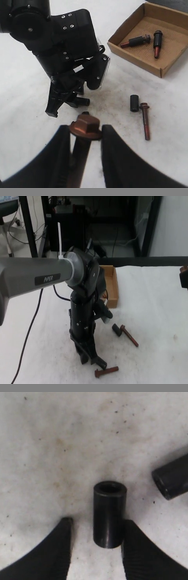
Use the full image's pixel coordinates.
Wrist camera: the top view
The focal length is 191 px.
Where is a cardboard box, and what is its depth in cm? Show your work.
Pixel: (180, 17)
Edges: (132, 62), (175, 10)
Size in pixels = √((175 − 132)² + (62 − 10)²) = 67 px
Real size ≈ 15.9 cm
Distance from the camera = focal length × real size ÷ size in pixels = 191 × 15.9 ÷ 67 = 45.3 cm
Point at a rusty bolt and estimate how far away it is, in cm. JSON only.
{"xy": [84, 127], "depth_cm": 10.7}
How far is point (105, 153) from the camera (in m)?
0.10
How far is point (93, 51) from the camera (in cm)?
31.9
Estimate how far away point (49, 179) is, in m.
0.06
